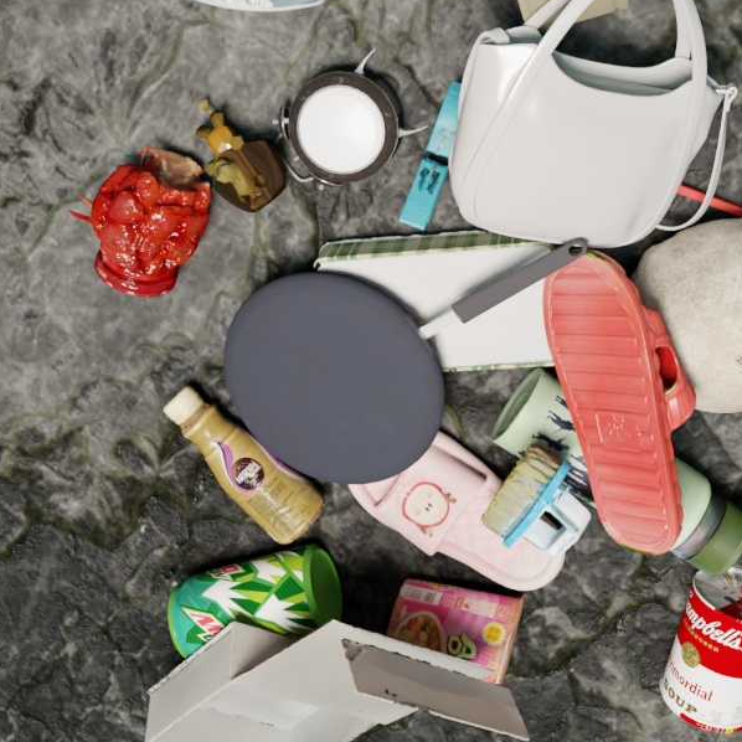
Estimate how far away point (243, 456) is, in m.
0.993
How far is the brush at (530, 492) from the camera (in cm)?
92.4
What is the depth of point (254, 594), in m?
1.016
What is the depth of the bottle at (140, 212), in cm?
94.4
